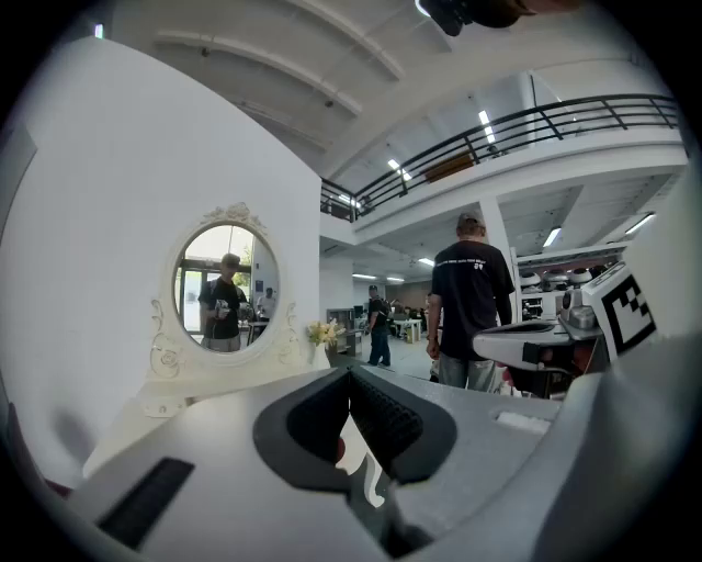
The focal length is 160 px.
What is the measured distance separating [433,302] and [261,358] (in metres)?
1.033

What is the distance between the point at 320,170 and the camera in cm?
438.3

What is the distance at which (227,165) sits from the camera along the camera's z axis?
0.591 meters

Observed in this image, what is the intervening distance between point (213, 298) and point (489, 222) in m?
2.573

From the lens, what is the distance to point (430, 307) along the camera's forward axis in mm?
1036

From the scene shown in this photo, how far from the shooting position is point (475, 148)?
1.697m

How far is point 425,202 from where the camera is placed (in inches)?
87.89

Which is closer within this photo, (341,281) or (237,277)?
(237,277)

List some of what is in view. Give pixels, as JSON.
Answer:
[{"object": "mirror", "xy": [227, 289]}]

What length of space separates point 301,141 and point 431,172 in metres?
3.743

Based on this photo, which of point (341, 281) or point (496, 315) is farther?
point (341, 281)

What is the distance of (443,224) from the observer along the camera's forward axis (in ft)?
9.147

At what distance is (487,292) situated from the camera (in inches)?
30.55

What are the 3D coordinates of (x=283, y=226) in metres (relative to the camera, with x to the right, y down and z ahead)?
(-0.350, -0.287, 0.805)

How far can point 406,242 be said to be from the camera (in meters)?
3.633

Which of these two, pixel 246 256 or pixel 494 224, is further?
pixel 494 224

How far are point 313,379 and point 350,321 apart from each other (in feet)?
15.058

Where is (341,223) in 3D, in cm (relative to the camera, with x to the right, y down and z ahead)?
(-17.7, -112.4, 307.7)
